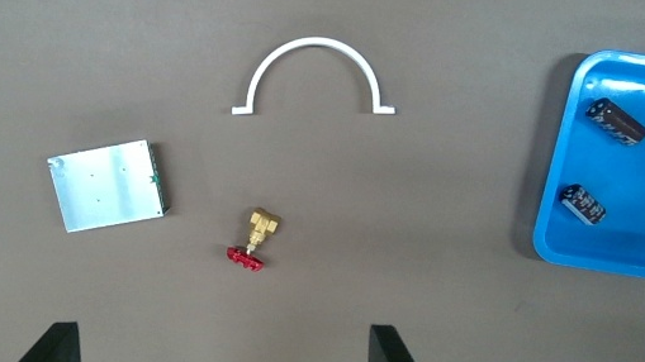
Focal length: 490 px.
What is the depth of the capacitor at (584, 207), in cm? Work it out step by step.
Physical size ≈ 5.4 cm
Edge pixels: (565, 188), (598, 221)
Apparent size = √((598 - 565)² + (221 - 188)²) = 47 px
Distance = focal length × physical size / apparent size = 490 × 5.4 / 47 = 56.3 cm
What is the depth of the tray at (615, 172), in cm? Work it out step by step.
Physical size ≈ 26.4 cm
Edge pixels: (594, 53), (594, 270)
Apparent size = 270 - 53 = 217 px
Distance = focal length × physical size / apparent size = 490 × 26.4 / 217 = 59.6 cm
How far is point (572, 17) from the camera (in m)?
0.587
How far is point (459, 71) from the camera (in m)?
0.605
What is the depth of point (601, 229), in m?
0.624
